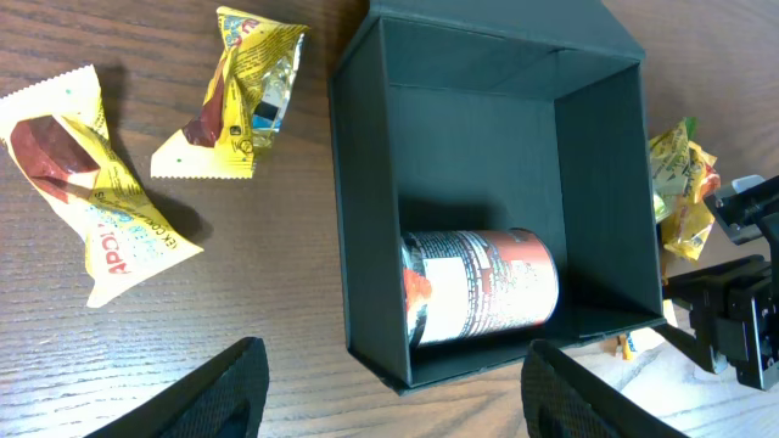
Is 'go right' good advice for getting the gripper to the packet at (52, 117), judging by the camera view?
no
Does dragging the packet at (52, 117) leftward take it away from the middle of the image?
yes
